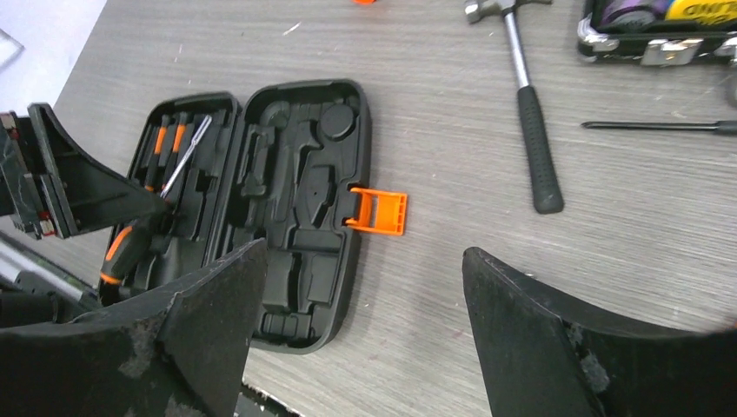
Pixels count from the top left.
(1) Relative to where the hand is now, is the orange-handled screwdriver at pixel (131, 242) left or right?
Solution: left
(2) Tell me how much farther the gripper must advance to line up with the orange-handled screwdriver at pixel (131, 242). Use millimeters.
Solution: approximately 132 mm
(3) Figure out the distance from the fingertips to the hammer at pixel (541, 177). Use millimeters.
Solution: approximately 193 mm
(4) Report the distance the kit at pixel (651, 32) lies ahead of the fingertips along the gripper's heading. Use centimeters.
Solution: approximately 18.2 cm
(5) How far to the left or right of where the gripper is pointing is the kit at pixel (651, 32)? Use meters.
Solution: right by 0.200 m
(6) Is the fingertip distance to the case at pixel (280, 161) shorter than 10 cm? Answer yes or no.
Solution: no
